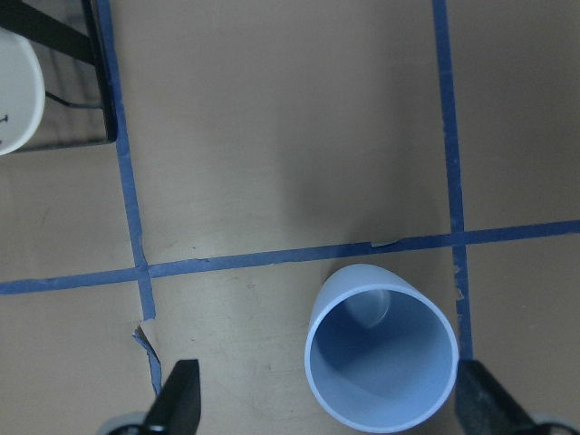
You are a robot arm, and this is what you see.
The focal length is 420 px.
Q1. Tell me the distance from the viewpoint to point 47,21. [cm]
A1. Along the camera's viewing axis, point 47,21 is 24.7 centimetres out.

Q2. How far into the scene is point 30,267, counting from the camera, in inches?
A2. The camera is separated from point 30,267 by 12.9 inches.

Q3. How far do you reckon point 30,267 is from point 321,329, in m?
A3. From point 30,267 to point 321,329 it is 0.232 metres.

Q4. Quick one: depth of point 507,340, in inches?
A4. The z-distance from the camera to point 507,340 is 12.6 inches.

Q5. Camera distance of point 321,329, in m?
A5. The camera sees point 321,329 at a depth of 0.290 metres.

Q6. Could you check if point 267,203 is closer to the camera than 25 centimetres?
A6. Nope.

